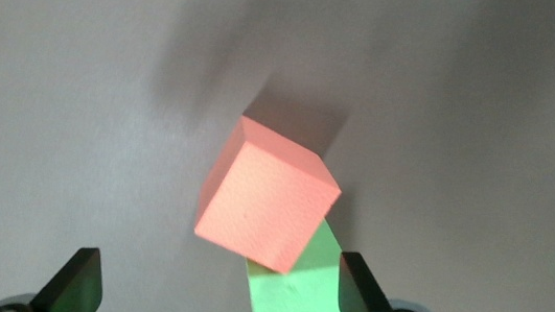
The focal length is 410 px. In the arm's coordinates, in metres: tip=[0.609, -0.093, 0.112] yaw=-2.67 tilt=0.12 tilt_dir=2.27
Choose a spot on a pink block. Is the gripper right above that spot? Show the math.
Pink block: at (269, 191)
Going straight down, the gripper lands at: (223, 213)
Offset right in the picture ≈ 0.025 m
Offset up in the picture ≈ 0.012 m
Picture right, in the arm's axes = (cos(yaw), sin(yaw)) = (cos(-2.67), sin(-2.67)) = (-0.891, -0.454)
Picture up, in the arm's axes = (-sin(yaw), cos(yaw)) = (0.454, -0.891)
Move = offset right × picture right + offset up × picture up = 0.025 × (-0.891, -0.454) + 0.012 × (0.454, -0.891) = (-0.017, -0.022) m
New position = tip + move = (0.609, -0.093) + (-0.017, -0.022) = (0.592, -0.115) m
Distance to move = √((-0.017)² + (-0.022)²) = 0.028 m
Lined up (within 0.02 m)? 0.028 ≥ 0.02, so no
